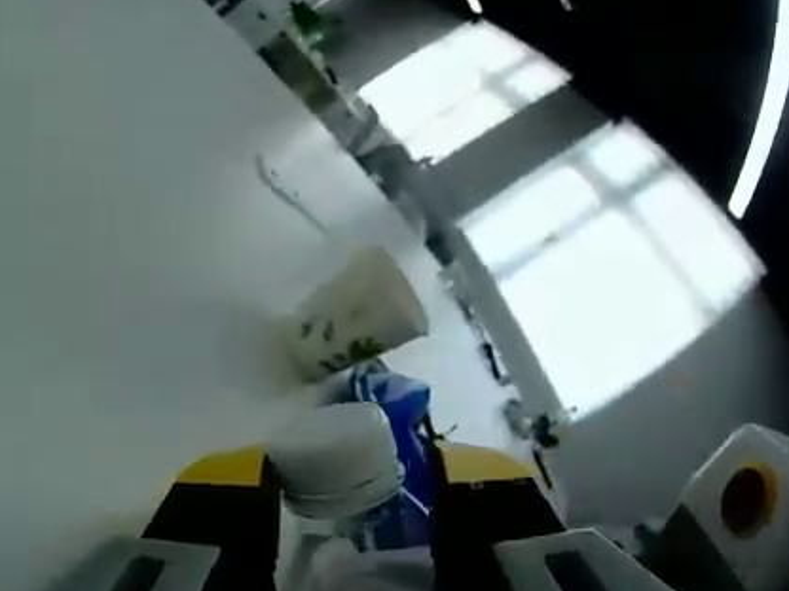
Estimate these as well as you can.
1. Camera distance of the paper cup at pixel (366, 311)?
about 0.231 m
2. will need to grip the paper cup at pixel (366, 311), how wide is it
about 0.056 m
